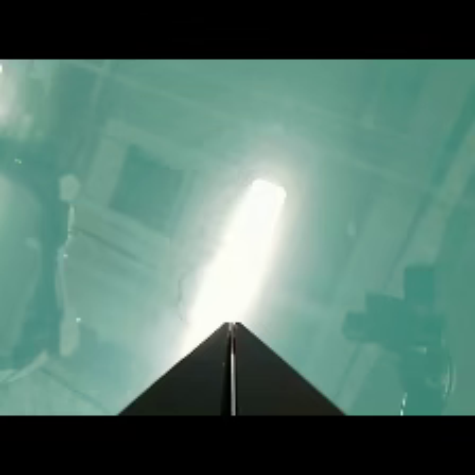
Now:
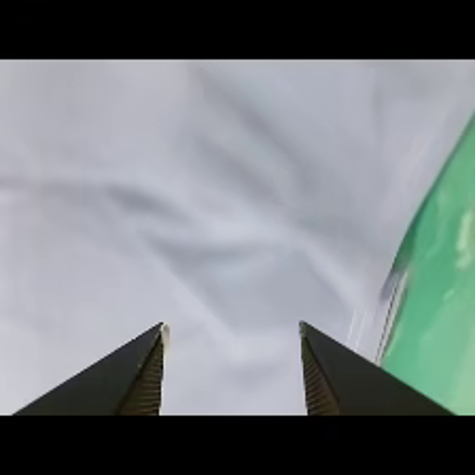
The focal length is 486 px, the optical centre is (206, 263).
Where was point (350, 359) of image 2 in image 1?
on the gripper
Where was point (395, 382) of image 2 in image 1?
on the gripper
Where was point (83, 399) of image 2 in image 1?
on the gripper
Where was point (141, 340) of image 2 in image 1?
on the gripper
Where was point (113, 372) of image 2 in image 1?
on the gripper
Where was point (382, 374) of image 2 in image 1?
on the gripper
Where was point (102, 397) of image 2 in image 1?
on the gripper
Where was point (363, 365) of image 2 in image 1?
on the gripper
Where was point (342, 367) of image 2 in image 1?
on the gripper
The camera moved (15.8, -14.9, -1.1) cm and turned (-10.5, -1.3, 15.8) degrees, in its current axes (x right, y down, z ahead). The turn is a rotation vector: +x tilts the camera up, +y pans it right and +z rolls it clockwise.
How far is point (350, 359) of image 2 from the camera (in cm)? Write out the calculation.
Match in image 1: it moves with the camera, so can't triangulate
Depth ~ 13.1 cm
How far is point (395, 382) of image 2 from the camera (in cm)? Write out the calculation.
Match in image 1: it moves with the camera, so can't triangulate
Depth ~ 11.7 cm
